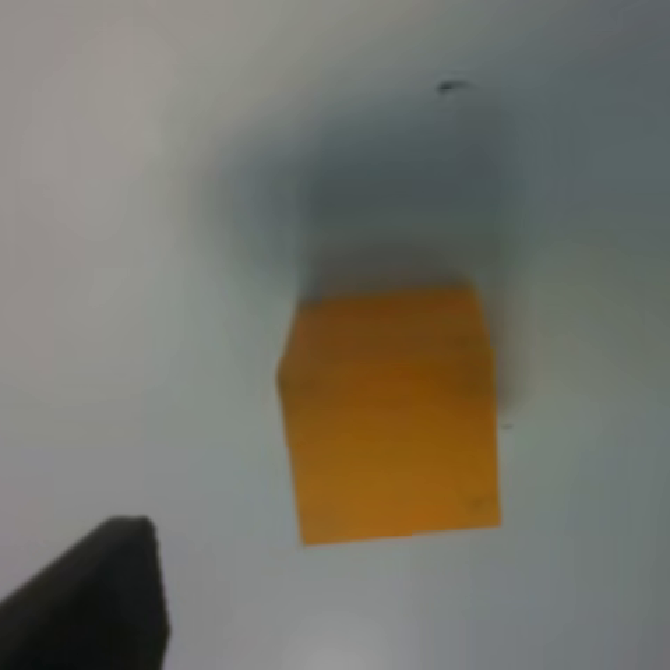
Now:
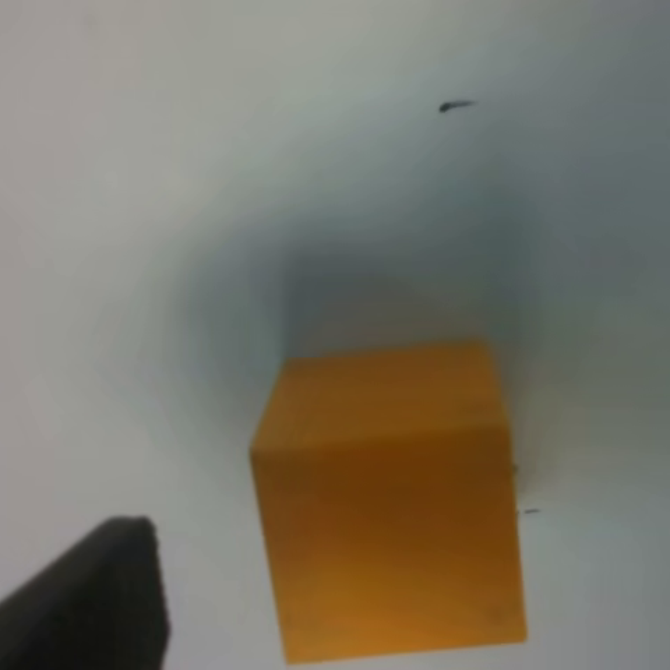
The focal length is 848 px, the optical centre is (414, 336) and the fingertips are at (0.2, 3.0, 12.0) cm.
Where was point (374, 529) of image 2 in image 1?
[376, 442]
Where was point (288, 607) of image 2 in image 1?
[305, 501]
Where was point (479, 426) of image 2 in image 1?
[467, 357]
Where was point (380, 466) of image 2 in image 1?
[381, 391]
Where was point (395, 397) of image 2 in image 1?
[394, 334]
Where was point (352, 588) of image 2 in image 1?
[357, 490]
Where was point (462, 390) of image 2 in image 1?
[452, 327]
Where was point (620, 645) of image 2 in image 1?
[580, 530]
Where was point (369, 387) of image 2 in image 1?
[370, 327]
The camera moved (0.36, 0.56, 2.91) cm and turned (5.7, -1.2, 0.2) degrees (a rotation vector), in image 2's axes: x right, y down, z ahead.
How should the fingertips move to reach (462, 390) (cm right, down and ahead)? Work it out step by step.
Same point in image 1: (452, 327)
Lens distortion: small
Corrected for the turn = (452, 327) rotated by (-5.7, 1.2, -0.2) degrees = (470, 411)
Disparity in y = 411 - 390 = 21 px
Pixels from centre = 411 - 336 = 75 px
Depth = (focal length * move down - pixels from centre * move ahead) / disparity = (848 * 0.56 - 75 * 2.91) / 21 = (474.88 - 218.25) / 21 = 256.63 / 21 = 12.2 cm
Right of the camera = (x - centre x) * depth / focal length = (462 - 414) * 12.2 / 848 = 0.7 cm
Down from the camera = (y - centre y) * depth / focal length = (390 - 336) * 12.2 / 848 = 0.8 cm
Offset = (right, down, depth) - fingertips = (0.7, 0.8, 12.2) - (0.2, 3.0, 12.0) = (0.5, -2.2, 0.2) cm
Between the fingers? no
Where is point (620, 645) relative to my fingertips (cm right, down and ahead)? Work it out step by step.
Same point in image 1: (580, 530)
Lens distortion: small
Corrected for the turn = (580, 530) rotated by (-5.7, 1.2, -0.2) degrees = (604, 622)
Disparity in y = 622 - 645 = -23 px
Pixels from centre = 622 - 336 = 286 px
Depth = (focal length * move down - pixels from centre * move ahead) / disparity = (848 * 0.56 - 286 * 2.91) / (-23) = (474.88 - 832.26) / (-23) = -357.38 / (-23) = 15.5 cm
Right of the camera = (x - centre x) * depth / focal length = (620 - 414) * 15.5 / 848 = 3.8 cm
Down from the camera = (y - centre y) * depth / focal length = (645 - 336) * 15.5 / 848 = 5.6 cm
Offset = (right, down, depth) - fingertips = (3.8, 5.6, 15.5) - (0.2, 3.0, 12.0) = (3.6, 2.6, 3.5) cm
Between the fingers? no
